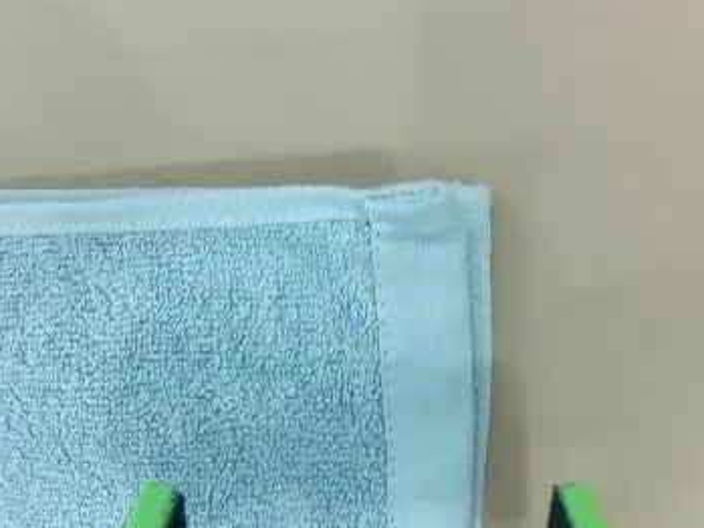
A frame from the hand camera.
Report the depth value at point column 75, row 351.
6.3 inches

the light blue towel at column 49, row 387 further than 3 inches from cam
yes

How far away does point column 418, row 329 sit from the point where this was shot?
6.0 inches

